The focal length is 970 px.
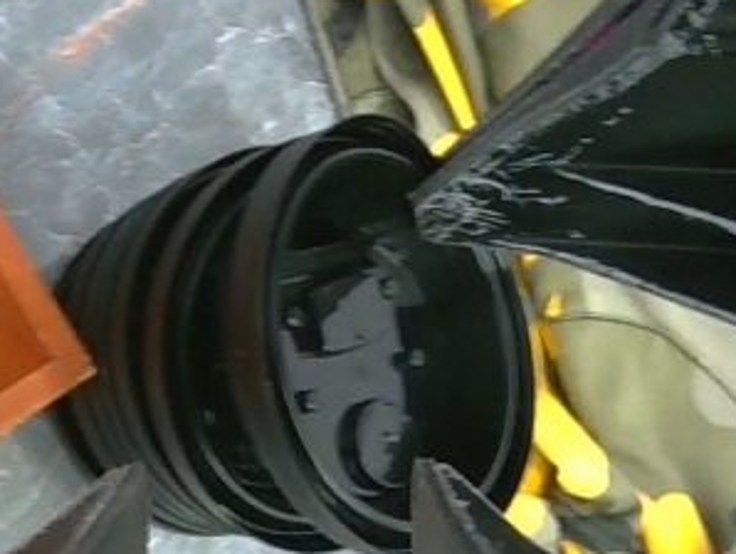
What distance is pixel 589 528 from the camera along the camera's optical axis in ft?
1.102

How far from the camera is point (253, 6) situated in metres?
0.327

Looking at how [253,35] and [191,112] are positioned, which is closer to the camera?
[191,112]

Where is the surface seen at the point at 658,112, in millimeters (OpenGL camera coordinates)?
(49, 28, -173)

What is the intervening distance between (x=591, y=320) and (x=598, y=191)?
0.176m

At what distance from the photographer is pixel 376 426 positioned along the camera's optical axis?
20.7 cm

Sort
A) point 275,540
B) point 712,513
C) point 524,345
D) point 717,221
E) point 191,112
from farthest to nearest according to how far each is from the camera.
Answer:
point 712,513 > point 191,112 > point 524,345 > point 275,540 > point 717,221

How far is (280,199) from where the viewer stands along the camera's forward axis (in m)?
0.185

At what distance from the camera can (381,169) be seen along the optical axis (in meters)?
0.211

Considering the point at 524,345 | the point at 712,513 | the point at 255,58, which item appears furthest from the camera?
the point at 712,513

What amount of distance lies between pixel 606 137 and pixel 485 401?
73 mm

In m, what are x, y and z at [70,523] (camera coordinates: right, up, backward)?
(-0.036, -0.030, -0.113)

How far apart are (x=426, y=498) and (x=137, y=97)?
0.626ft

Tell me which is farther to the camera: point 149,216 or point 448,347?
point 448,347

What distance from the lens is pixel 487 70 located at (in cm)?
35.3

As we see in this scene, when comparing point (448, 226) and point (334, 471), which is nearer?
point (334, 471)

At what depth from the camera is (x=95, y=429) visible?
0.710 feet

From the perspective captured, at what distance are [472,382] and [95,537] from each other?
13.5 cm

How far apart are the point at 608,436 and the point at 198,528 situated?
17.1cm

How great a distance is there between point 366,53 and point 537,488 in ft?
0.531

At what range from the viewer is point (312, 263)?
205 mm

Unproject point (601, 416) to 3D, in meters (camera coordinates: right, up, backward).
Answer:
(0.084, -0.051, -0.353)

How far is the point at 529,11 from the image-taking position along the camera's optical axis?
0.348 m
